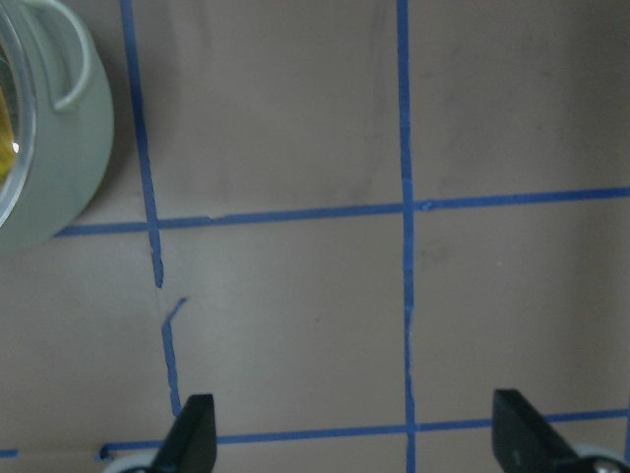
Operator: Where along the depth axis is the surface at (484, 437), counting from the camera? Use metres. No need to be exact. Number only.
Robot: 0.49
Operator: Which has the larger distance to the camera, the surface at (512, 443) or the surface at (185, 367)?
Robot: surface at (185, 367)
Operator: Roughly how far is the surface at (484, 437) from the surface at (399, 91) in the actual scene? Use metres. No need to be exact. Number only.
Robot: 0.37
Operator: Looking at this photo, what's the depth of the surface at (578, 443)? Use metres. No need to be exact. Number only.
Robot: 0.49
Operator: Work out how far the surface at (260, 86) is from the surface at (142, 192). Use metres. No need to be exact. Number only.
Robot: 0.15
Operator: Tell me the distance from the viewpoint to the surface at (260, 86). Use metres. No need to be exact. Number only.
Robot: 0.41
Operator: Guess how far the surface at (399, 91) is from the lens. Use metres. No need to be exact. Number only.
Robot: 0.42
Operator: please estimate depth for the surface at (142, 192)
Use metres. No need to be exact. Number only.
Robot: 0.43
